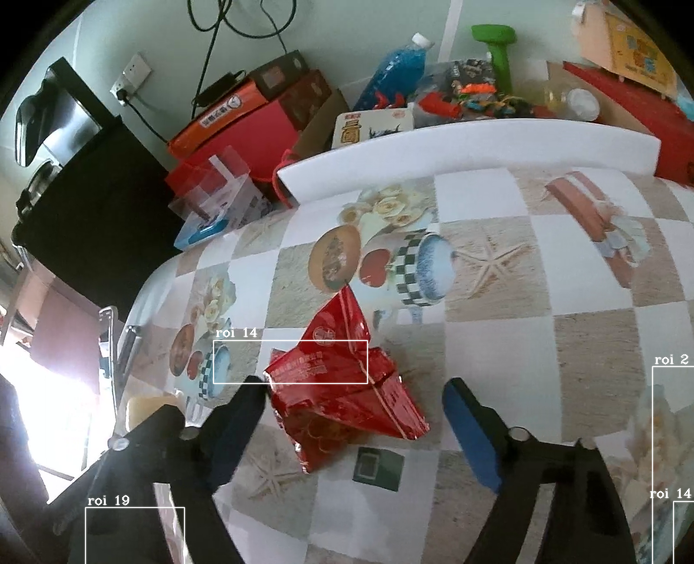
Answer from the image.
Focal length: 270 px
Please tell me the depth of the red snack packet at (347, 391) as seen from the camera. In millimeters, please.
~96 mm.
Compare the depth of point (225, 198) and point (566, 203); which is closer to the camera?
Point (566, 203).
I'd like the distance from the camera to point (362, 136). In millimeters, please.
~274 mm.
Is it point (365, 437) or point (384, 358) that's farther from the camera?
Point (365, 437).
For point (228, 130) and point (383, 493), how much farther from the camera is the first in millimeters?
~194 mm.
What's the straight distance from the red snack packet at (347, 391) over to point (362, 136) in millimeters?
~295 mm.
